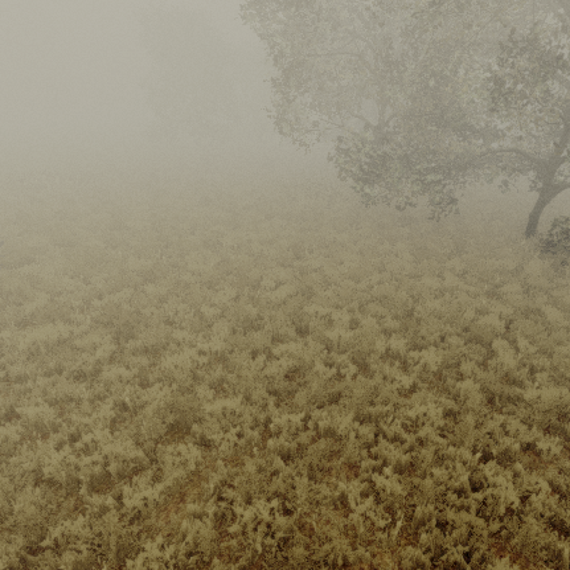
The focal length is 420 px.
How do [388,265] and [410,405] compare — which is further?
[388,265]

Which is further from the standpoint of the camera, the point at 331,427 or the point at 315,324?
the point at 315,324

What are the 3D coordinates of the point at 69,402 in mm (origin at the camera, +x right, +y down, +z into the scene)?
(-3589, 2017, 7507)

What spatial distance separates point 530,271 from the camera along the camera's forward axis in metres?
13.0

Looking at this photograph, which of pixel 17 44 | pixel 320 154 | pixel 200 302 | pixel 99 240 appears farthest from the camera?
pixel 17 44

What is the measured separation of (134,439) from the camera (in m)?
6.67

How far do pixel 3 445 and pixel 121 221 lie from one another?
40.6 feet

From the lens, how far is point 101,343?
8644mm

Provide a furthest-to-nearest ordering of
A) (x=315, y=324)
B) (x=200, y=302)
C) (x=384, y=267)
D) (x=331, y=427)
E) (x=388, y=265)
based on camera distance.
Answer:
(x=384, y=267)
(x=388, y=265)
(x=200, y=302)
(x=315, y=324)
(x=331, y=427)

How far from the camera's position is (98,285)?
11869mm

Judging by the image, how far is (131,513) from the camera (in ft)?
16.8

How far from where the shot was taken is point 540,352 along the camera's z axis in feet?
29.4

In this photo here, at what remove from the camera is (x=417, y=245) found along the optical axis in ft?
53.0

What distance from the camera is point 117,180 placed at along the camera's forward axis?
26.3m

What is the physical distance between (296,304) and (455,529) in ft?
20.7

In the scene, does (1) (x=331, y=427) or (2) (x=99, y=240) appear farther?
(2) (x=99, y=240)

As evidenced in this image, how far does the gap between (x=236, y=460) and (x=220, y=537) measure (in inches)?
56.3

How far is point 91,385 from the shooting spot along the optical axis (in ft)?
27.2

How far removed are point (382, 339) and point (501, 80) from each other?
10.2 metres

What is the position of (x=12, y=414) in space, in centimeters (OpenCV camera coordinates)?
(-449, 220, 752)

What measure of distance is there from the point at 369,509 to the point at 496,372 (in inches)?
163

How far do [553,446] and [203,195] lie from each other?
21.4 meters
